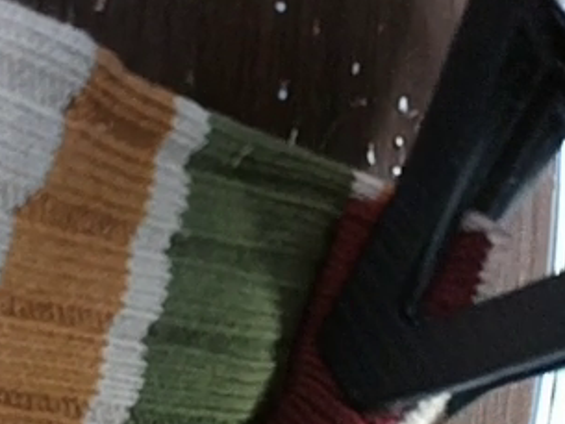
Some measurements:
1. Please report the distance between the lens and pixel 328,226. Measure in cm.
Approximately 10.1 centimetres
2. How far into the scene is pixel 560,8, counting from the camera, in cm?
Approximately 7.6 centimetres
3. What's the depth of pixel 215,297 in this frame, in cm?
Approximately 8.6 centimetres
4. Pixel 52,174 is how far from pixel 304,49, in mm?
Approximately 55 millimetres
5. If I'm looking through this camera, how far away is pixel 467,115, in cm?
Approximately 8.5 centimetres
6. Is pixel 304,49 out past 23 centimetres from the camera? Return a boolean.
False
